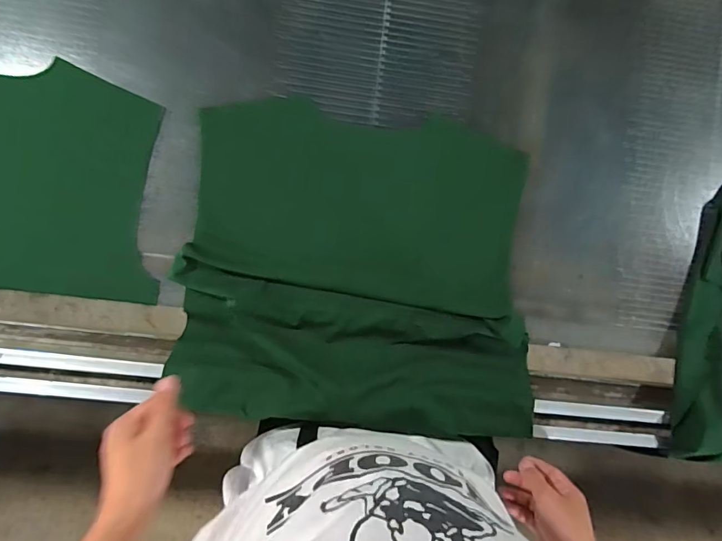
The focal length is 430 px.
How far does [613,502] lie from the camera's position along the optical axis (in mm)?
1526

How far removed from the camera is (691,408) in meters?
0.598

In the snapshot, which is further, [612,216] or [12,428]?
[12,428]

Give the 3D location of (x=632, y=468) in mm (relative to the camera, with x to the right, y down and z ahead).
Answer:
(934, 684, 1514)

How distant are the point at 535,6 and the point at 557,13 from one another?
0.034 meters

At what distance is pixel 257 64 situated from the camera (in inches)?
22.92

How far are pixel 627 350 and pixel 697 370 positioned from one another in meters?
0.090

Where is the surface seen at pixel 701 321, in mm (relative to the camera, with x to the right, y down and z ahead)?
(491, 74, 635)

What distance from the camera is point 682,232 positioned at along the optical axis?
65.1 cm

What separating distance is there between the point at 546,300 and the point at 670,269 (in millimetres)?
196

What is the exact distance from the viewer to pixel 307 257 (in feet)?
1.886

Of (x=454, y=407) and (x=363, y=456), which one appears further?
(x=454, y=407)

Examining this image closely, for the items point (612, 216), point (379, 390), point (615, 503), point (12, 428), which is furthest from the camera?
point (615, 503)

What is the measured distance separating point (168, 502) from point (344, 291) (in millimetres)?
1131

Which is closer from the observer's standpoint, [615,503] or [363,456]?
[363,456]

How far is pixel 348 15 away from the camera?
1.984 feet

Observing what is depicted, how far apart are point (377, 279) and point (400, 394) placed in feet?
0.504

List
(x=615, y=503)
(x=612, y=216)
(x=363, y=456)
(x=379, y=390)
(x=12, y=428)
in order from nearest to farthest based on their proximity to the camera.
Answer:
(x=363, y=456)
(x=379, y=390)
(x=612, y=216)
(x=12, y=428)
(x=615, y=503)

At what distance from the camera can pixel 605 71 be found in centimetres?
63.8

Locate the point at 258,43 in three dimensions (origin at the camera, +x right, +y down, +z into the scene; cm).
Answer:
(-13.7, -30.2, 57.7)

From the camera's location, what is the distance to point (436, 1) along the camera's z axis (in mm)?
617

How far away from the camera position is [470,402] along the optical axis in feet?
1.940

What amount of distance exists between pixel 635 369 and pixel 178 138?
1499mm
